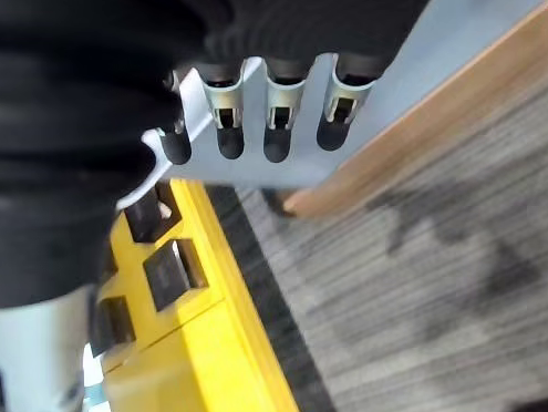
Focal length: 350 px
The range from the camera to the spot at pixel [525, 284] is 559 mm.
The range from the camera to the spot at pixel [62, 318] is 84 mm.
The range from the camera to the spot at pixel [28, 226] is 62 mm.
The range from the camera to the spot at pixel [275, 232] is 777 mm.
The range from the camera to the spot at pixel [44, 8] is 44 mm.
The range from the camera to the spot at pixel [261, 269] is 793 mm.
